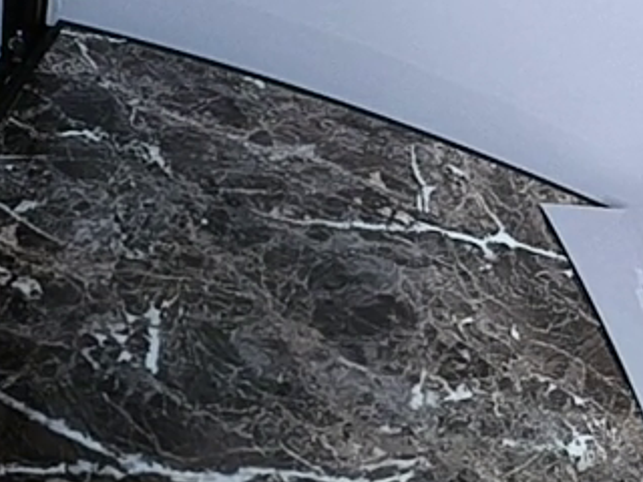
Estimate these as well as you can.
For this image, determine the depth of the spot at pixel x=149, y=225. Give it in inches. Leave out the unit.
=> 15.2
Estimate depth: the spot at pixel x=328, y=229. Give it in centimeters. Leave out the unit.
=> 43.5
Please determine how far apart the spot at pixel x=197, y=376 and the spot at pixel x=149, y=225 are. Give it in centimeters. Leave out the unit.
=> 9.9
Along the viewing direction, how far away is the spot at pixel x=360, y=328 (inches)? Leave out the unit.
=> 15.5
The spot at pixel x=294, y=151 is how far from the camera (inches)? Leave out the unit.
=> 18.6
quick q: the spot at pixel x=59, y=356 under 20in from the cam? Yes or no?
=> Yes.
